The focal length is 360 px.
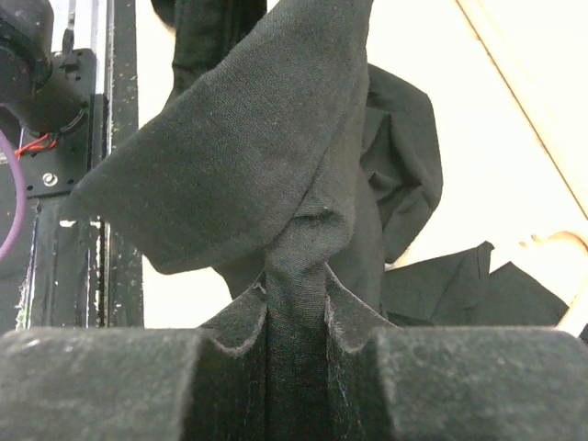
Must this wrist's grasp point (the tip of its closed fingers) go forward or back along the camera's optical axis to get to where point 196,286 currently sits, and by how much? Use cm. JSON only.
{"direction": "forward", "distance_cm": 18.5}

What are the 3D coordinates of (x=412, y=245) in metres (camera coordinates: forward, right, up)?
(0.350, 0.109, -0.020)

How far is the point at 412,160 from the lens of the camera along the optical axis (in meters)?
0.353

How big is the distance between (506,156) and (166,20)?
0.454 meters

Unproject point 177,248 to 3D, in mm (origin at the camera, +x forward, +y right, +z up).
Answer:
(112, -38, -7)

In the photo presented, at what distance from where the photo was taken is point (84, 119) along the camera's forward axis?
395 mm

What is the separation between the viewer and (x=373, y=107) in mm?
376

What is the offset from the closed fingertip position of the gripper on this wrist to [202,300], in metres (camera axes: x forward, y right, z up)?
(0.180, -0.088, -0.053)

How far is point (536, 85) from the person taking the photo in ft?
1.281

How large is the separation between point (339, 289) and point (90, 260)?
317mm

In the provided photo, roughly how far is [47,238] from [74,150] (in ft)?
0.327

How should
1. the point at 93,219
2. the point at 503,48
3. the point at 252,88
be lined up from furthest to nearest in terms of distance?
1. the point at 503,48
2. the point at 93,219
3. the point at 252,88

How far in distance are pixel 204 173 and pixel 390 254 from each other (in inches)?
10.09

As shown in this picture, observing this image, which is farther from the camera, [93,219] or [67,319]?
[93,219]

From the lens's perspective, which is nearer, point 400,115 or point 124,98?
point 400,115

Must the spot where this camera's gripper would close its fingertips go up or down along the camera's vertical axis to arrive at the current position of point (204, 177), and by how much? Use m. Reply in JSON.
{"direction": "up", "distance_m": 0.029}

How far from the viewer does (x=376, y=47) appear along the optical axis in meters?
0.456

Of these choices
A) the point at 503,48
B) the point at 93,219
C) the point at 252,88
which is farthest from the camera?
the point at 503,48

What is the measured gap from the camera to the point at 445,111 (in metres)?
0.415

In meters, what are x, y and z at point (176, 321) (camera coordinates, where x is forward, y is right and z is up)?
(0.322, -0.111, -0.086)

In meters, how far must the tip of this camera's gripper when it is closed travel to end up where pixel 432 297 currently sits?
0.208

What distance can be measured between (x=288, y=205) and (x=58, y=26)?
1.763 ft

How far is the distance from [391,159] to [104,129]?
0.321 meters

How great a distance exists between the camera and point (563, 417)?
30mm

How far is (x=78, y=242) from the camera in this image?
0.347m

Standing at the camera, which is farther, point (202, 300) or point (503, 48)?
point (503, 48)

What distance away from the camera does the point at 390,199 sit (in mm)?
348
